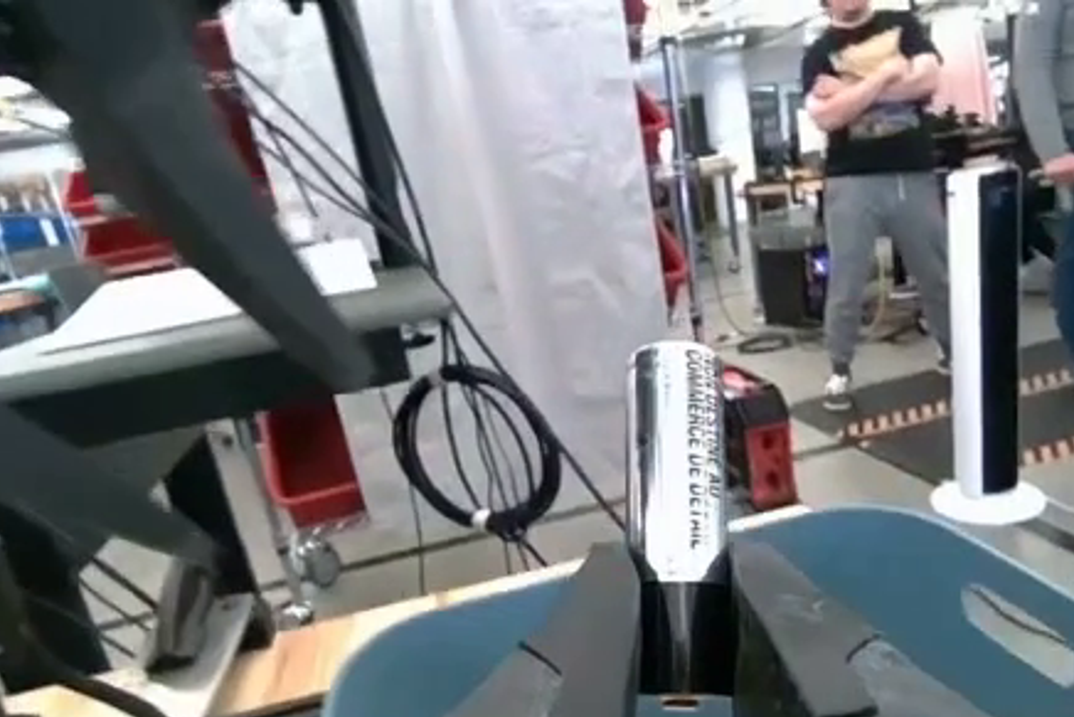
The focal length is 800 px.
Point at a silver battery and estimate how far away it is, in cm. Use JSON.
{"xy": [678, 489], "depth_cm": 10.8}
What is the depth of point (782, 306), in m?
4.548
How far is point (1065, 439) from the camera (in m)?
2.560
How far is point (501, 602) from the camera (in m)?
0.275
